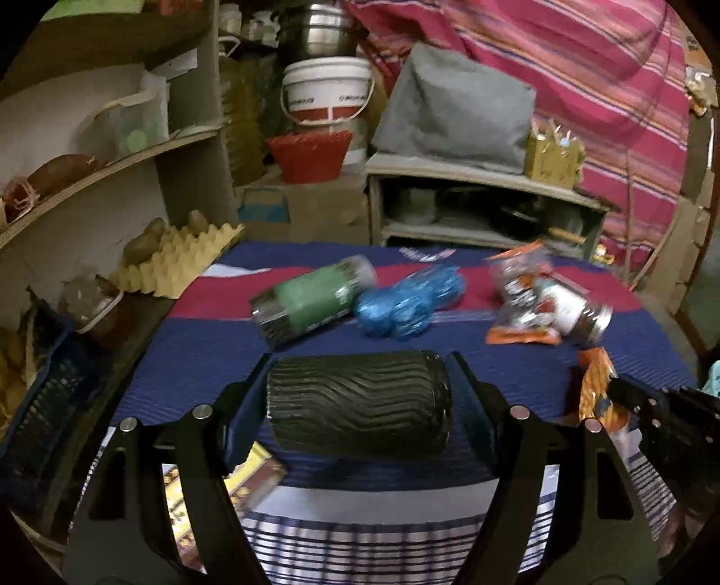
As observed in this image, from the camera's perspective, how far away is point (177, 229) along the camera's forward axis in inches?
28.15

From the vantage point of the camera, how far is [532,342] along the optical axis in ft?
0.86

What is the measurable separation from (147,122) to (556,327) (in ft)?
2.51

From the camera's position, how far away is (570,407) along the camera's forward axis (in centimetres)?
19.0

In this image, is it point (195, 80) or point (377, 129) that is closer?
point (195, 80)

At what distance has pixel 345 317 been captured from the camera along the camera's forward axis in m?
0.31

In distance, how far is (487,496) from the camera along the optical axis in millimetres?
144

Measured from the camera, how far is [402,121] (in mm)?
771

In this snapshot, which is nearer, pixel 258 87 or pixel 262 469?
pixel 262 469

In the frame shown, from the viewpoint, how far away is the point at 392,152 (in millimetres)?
849

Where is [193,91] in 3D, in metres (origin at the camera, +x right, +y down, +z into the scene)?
(-0.412, -0.484, 0.467)

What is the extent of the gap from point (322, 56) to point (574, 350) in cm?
95.9

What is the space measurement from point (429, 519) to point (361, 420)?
0.13m

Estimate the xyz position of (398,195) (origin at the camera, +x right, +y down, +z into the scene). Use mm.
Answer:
(119, -282, 818)

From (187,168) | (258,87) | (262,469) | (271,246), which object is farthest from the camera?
(258,87)

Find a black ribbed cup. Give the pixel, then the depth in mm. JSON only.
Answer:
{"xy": [359, 408], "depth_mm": 91}

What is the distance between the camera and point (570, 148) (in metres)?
0.57

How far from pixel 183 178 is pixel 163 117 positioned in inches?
8.97
